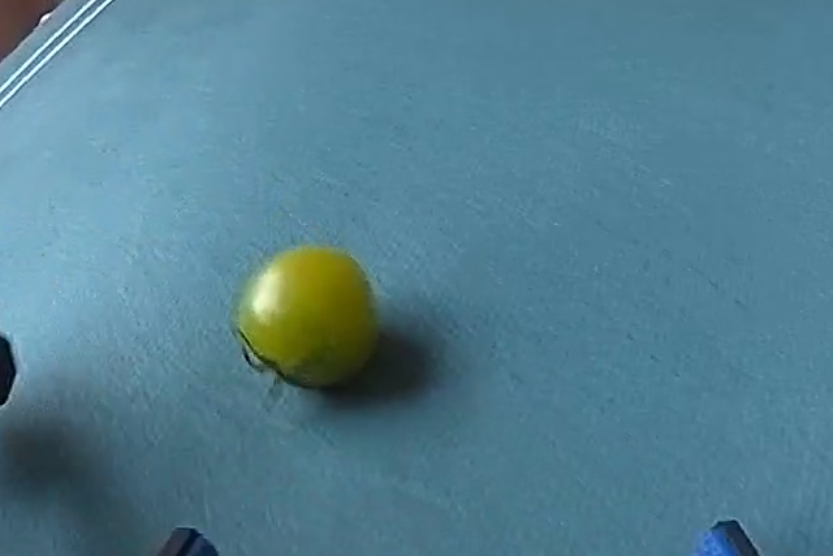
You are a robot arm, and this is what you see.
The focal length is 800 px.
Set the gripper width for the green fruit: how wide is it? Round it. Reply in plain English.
The green fruit is approximately 3 centimetres in width.

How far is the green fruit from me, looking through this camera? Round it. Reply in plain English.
The z-distance from the camera to the green fruit is 16 centimetres.

